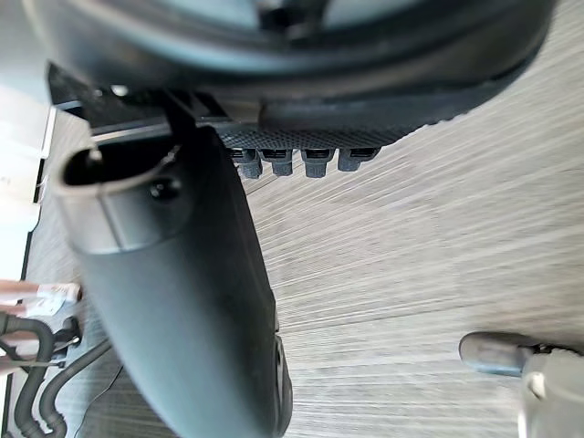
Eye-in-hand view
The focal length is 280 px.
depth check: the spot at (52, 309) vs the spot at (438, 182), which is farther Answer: The spot at (52, 309).
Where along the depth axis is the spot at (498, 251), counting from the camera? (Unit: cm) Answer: 52.4 centimetres.
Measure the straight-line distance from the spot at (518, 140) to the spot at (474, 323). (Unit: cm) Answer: 36.9 centimetres.
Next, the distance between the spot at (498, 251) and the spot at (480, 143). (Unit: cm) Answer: 22.7 centimetres.
